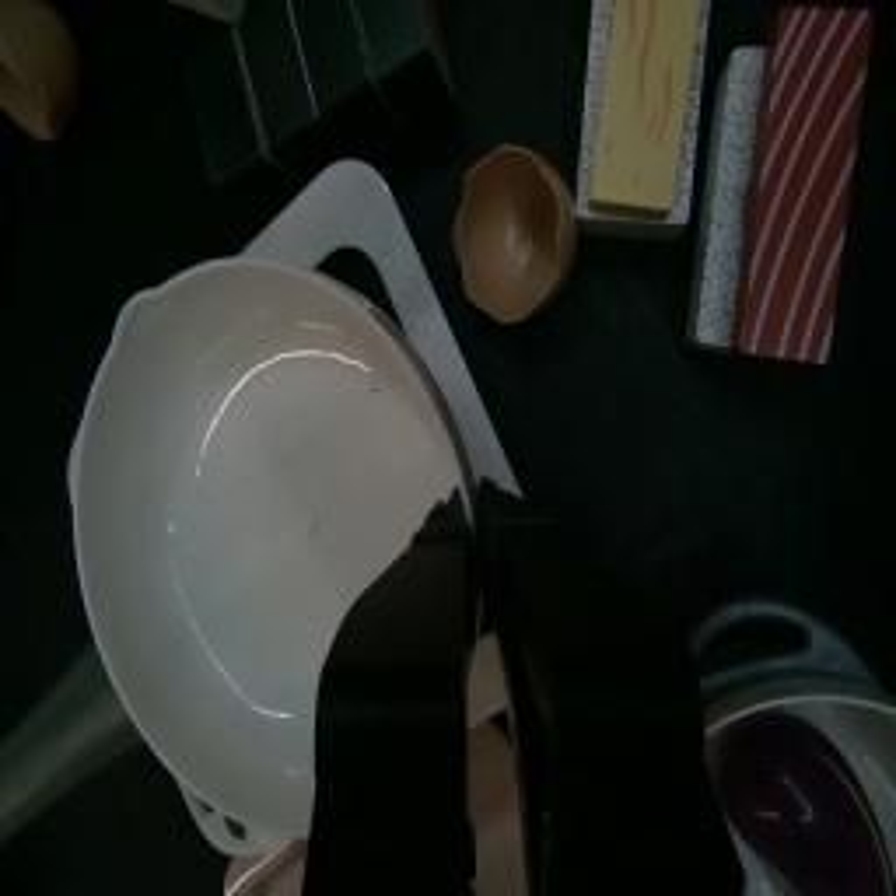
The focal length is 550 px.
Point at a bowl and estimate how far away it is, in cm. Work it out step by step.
Location: (516, 236)
Opposite edges: (455, 221), (575, 247)
Span in the image = √((575 − 455)² + (247 − 221)²) = 123 px
Real span ≈ 4.0 cm
Depth = focal length × real span / span in the image = 550 × 4.0 / 123 = 17.9 cm
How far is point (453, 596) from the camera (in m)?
0.09
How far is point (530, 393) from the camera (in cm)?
19.9
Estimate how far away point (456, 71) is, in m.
0.20
